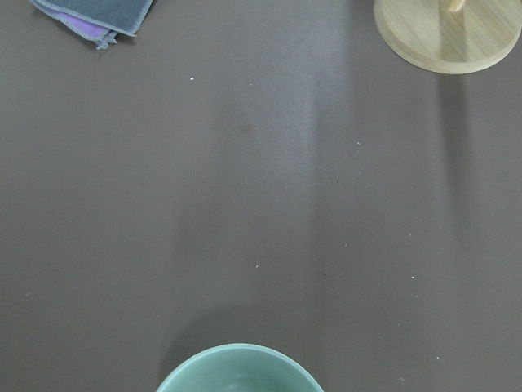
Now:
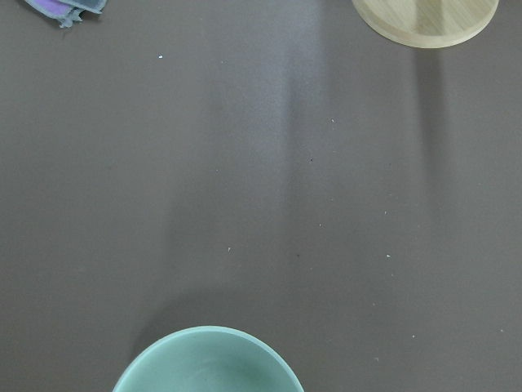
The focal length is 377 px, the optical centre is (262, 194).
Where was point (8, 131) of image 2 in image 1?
[46, 147]
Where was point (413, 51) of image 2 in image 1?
[438, 76]
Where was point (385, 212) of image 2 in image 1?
[410, 234]
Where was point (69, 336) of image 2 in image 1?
[101, 348]
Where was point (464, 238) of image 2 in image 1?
[488, 261]
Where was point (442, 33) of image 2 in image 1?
[466, 59]
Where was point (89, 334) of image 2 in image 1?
[120, 347]
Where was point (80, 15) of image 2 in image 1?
[115, 37]
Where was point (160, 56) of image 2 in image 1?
[191, 78]
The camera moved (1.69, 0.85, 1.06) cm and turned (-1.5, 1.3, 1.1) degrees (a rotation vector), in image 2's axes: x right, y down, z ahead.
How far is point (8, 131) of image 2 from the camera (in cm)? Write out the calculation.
Match in image 1: (46, 147)
Lens distortion: small
Without the rotation = (46, 147) rotated by (1.5, -1.3, -1.1) degrees = (33, 141)
Parallax in x = 33 − 8 = 25 px
Pixels from centre = 33 − 262 = -229 px
Depth = (focal length × move right − pixels from centre × move ahead) / parallax = (377 × 1.69 − (-229) × 1.06) / 25 = (637.13 − (-242.74)) / 25 = 879.87 / 25 = 35.2 cm
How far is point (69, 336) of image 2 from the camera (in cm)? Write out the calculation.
Match in image 1: (101, 348)
Lens distortion: small
Without the rotation = (101, 348) rotated by (1.5, -1.3, -1.1) degrees = (95, 341)
Parallax in x = 95 − 69 = 26 px
Pixels from centre = 95 − 262 = -167 px
Depth = (focal length × move right − pixels from centre × move ahead) / parallax = (377 × 1.69 − (-167) × 1.06) / 26 = (637.13 − (-177.02)) / 26 = 814.15 / 26 = 31.3 cm
